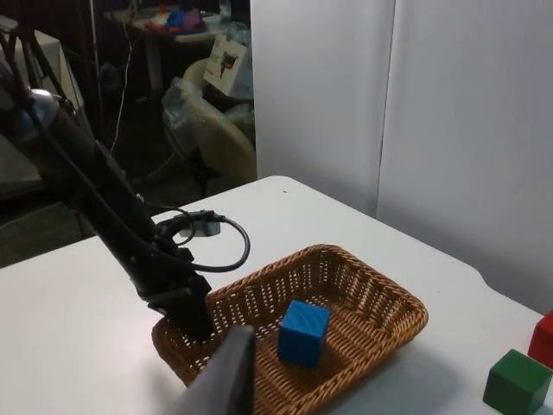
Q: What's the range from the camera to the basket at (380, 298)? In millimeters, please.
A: The basket at (380, 298) sits about 687 millimeters away.
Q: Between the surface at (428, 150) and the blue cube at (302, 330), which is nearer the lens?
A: The blue cube at (302, 330) is in front.
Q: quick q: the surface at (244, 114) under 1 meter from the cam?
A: no
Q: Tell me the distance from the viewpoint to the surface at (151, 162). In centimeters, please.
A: 288.8 centimeters.
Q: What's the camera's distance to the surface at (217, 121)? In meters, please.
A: The depth is 2.111 meters.
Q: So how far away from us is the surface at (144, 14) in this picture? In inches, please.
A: Roughly 113.4 inches.
